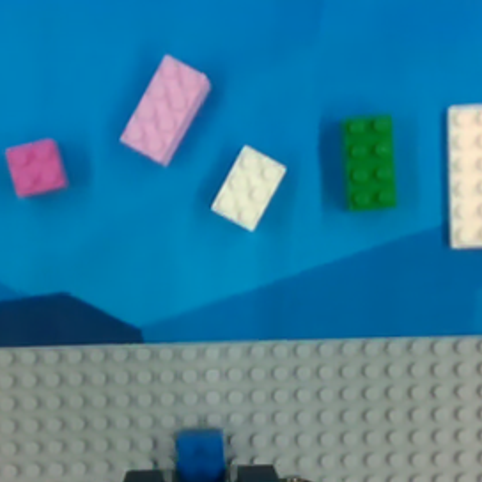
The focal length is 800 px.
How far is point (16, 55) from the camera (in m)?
0.275
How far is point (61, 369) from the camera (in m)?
0.283
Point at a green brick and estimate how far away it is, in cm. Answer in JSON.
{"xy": [369, 142], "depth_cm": 27.0}
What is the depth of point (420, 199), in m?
0.280
